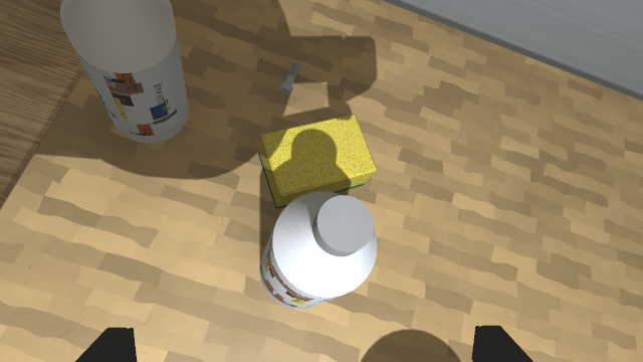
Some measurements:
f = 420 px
Query: Check whether the end effector's approach axis comes within 4.1 centimetres of the bottle at 318,249.
Result: yes
Query: Report the distance the sponge lies ahead of the fingertips along the gripper's heading.
Result: roughly 25.1 centimetres
Query: How far should the end effector advance along its axis to be level with the bolt?
Result: roughly 32.6 centimetres
Query: My camera shows the bottle at 132,62; should I move up or down in this frame to point straight at it?
Result: up
